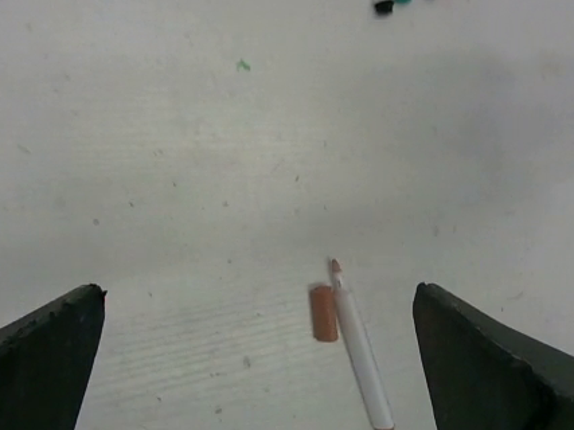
### Figure out whether the brown cap near (323, 308) lies left or right of the hand.
1: right 2: left
1

### Figure out whether the white pen near (354, 331) lies left or right of the hand.
1: left 2: right
2

### Report the distance the brown cap near (323, 308) lies ahead of the fingertips along the gripper's heading.
1: 15 cm 2: 8 cm
2

### How far in the gripper's pointing direction does the white pen near (354, 331) lie beyond the fingertips?
1: 10 cm 2: 5 cm 3: 7 cm
3

